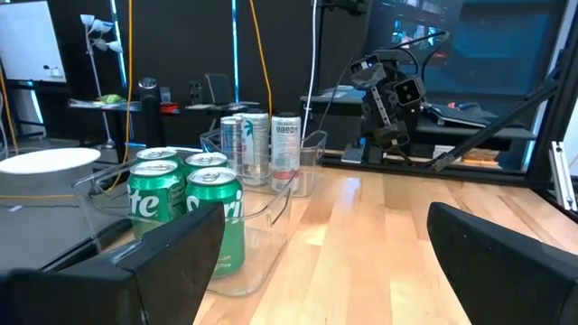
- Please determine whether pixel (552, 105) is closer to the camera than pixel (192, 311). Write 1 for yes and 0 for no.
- 0
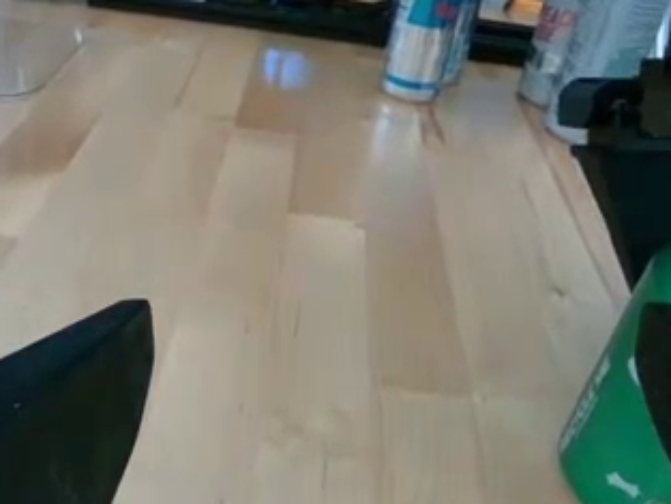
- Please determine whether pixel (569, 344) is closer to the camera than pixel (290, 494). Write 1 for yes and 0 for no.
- 0
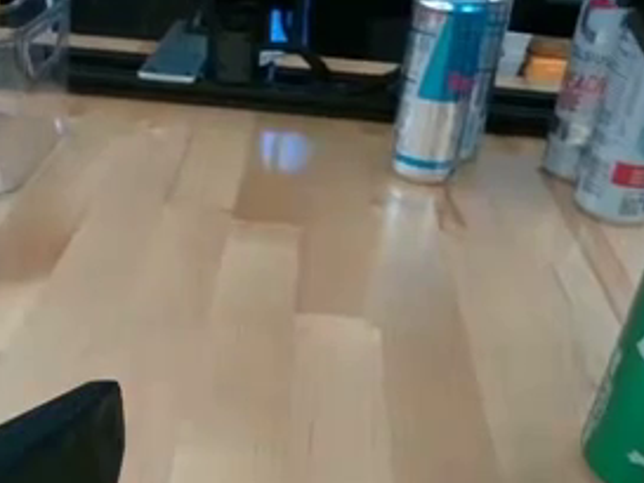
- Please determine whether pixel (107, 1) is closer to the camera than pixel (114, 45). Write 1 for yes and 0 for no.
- 0
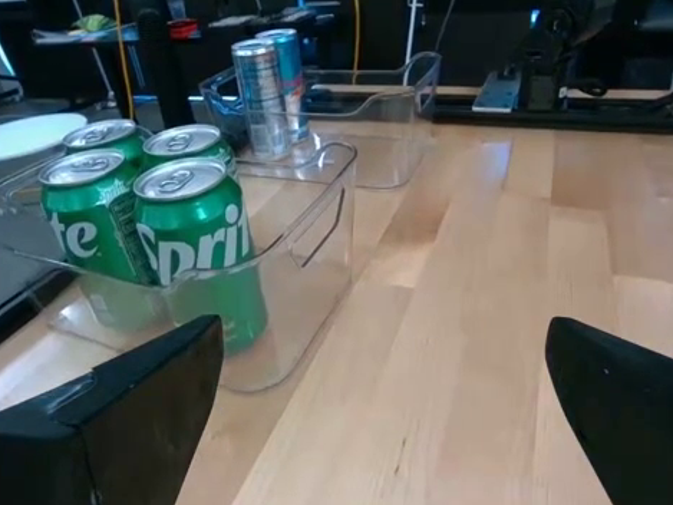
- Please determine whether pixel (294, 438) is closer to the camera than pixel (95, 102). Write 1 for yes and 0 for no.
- 1
